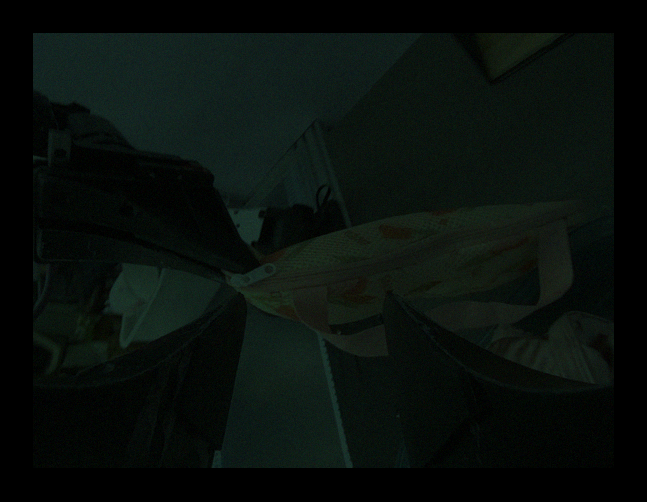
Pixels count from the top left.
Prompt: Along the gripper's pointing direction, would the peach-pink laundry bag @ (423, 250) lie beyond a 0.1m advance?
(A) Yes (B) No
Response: B

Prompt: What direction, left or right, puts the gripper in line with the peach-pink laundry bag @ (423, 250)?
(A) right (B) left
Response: A

